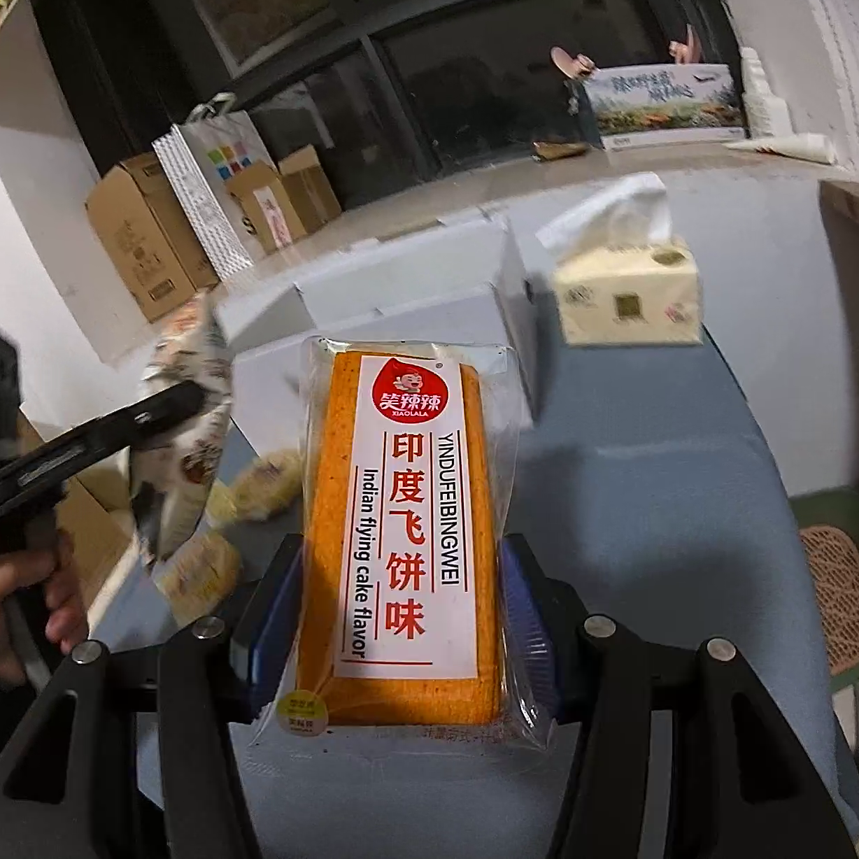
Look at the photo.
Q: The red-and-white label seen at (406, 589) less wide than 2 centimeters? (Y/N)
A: N
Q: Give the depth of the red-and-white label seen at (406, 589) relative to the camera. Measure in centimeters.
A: 10.1
